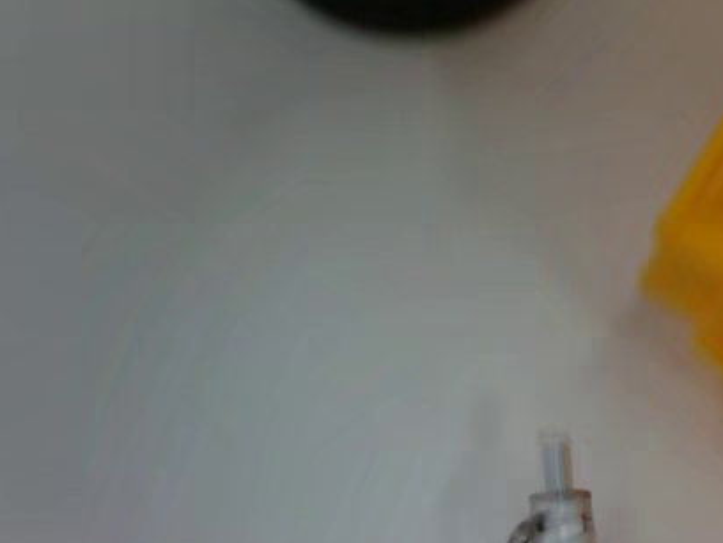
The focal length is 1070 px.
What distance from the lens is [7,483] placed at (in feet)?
0.716

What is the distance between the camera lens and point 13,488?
21.8 cm

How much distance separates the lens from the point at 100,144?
243mm

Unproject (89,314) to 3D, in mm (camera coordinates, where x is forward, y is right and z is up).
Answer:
(230, -59, -9)

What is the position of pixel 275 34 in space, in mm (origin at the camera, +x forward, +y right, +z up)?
(252, -20, 55)

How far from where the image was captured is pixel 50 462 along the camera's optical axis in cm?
22.0

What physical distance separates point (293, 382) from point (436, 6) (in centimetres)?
9.0

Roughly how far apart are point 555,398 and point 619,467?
0.061 ft

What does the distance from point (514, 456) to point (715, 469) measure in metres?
0.040

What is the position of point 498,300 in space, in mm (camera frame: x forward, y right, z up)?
(231, 29, -6)

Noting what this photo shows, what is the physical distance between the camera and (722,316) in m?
0.180

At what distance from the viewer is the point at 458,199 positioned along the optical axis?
9.41 inches

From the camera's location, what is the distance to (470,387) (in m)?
0.225

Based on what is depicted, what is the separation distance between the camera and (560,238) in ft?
0.775

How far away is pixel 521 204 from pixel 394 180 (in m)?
0.029

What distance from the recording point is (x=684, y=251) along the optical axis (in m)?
0.170

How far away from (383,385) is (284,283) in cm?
3.1
